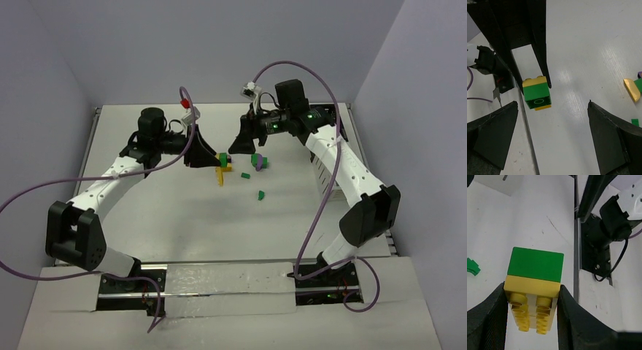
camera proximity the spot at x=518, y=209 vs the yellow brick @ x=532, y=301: yellow brick @ x=532, y=301
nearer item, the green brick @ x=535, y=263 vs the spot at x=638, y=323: green brick @ x=535, y=263
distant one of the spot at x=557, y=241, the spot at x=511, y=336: spot at x=557, y=241
